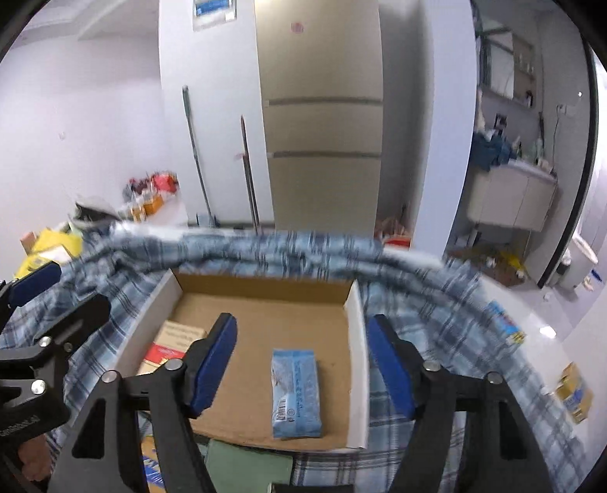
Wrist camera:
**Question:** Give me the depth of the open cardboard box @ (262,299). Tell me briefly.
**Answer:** Maybe 29.6 centimetres.

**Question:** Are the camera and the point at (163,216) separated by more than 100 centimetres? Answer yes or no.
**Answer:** yes

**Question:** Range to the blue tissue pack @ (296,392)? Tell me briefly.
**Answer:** 17.4 centimetres, roughly.

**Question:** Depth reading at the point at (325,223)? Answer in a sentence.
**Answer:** I'd estimate 121.4 centimetres.

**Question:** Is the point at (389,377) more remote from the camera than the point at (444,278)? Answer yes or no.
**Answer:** no

